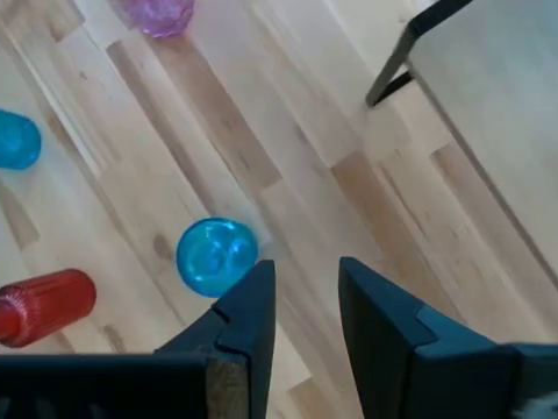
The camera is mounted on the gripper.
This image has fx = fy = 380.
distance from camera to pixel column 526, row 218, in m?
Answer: 0.237 m
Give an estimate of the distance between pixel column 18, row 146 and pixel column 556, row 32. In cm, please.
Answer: 47.8 cm
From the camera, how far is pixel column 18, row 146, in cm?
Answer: 39.3 cm
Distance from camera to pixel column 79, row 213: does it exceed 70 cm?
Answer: no
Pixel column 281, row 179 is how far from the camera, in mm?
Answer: 398 mm
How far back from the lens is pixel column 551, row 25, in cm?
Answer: 23.2 cm
